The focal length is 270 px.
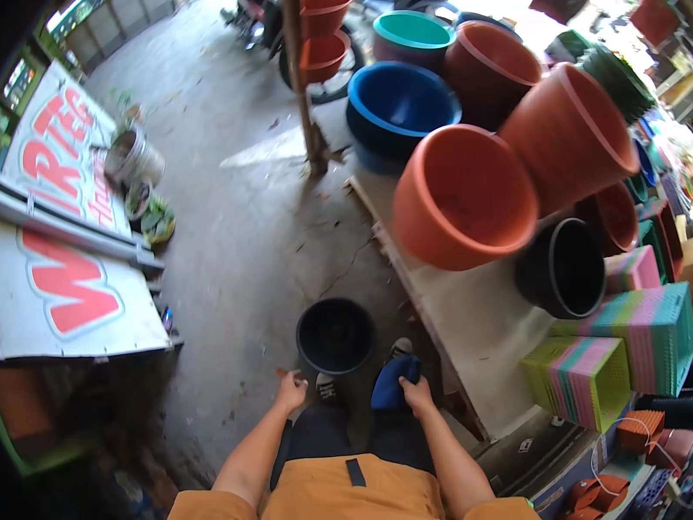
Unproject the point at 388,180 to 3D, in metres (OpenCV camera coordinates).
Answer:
(0.114, -0.220, 0.709)

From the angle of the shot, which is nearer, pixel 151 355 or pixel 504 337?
pixel 504 337

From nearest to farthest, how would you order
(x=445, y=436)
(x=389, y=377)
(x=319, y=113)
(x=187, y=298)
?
(x=445, y=436), (x=389, y=377), (x=319, y=113), (x=187, y=298)

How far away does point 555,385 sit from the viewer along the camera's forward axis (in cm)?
56.9

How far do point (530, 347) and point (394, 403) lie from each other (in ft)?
1.914

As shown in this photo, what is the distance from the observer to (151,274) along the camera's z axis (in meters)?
1.159

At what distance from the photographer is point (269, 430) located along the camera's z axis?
1.415 feet

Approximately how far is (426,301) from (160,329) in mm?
1209

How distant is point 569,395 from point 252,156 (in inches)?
70.71

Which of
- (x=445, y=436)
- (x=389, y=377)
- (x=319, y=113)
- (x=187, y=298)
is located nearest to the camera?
(x=445, y=436)

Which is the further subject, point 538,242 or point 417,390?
point 538,242

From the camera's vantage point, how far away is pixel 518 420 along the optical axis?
732 millimetres

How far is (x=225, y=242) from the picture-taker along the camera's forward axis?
1302 millimetres

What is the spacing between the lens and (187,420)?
1.086 meters

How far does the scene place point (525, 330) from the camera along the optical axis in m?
0.789

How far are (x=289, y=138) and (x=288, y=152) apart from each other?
0.297 feet

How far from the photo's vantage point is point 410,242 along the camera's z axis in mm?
636

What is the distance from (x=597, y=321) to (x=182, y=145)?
2.296m

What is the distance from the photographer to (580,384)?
45.1cm

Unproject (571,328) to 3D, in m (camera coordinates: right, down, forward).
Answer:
(0.758, 0.233, 0.644)

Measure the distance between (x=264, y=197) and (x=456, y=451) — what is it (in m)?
1.336

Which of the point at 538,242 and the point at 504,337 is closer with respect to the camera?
the point at 538,242

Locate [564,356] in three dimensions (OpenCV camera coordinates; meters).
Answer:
(0.668, 0.302, 0.580)
